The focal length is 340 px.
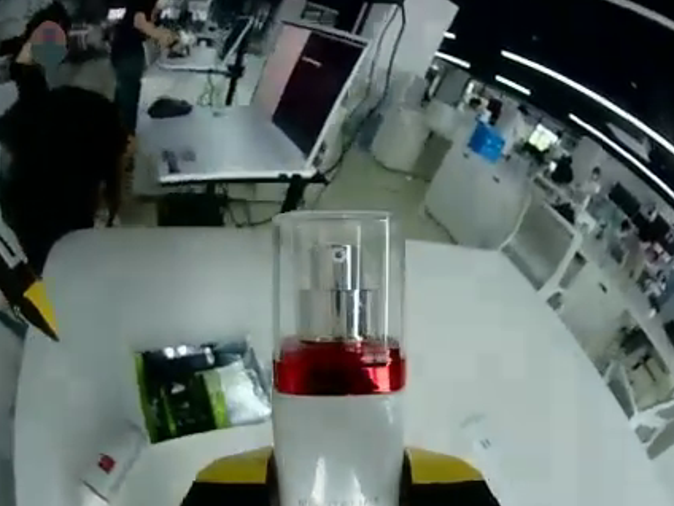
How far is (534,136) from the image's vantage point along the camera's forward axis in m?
4.14

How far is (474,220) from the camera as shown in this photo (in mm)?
2559

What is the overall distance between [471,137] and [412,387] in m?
2.86

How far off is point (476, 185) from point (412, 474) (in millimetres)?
2787

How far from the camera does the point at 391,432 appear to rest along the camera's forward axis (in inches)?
3.18

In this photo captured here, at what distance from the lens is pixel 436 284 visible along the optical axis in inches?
27.59

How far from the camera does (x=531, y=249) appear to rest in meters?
1.69

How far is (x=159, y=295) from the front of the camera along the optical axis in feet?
1.38

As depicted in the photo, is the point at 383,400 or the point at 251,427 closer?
the point at 383,400

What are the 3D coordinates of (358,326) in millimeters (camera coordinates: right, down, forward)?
(6, 19, 85)

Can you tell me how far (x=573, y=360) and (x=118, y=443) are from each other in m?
0.94

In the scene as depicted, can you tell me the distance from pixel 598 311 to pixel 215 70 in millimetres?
2433

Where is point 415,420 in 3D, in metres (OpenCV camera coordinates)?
(0.106, 0.221, 0.400)

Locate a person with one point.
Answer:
(62,128)

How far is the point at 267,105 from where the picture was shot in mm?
678

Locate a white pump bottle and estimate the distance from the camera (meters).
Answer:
(336, 414), 0.080 meters

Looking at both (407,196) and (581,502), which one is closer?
(581,502)

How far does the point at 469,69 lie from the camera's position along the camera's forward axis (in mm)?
4308

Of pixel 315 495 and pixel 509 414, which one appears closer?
pixel 315 495
